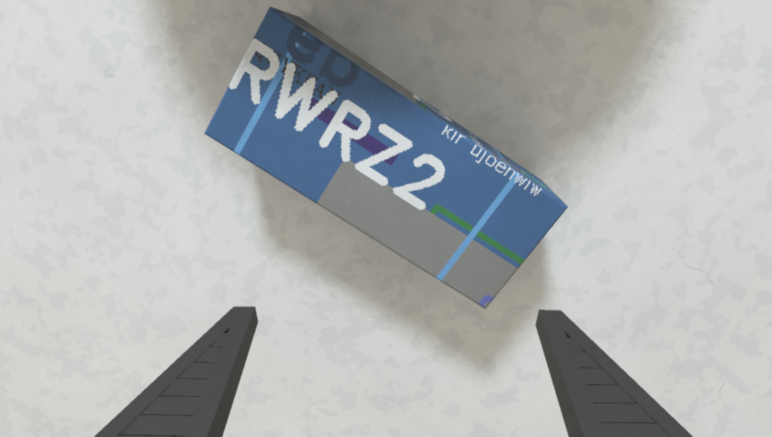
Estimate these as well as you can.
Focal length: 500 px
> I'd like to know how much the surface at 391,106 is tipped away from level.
0°.
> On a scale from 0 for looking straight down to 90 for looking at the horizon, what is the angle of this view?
18°.
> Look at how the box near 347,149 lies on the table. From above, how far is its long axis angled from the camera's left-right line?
33°.
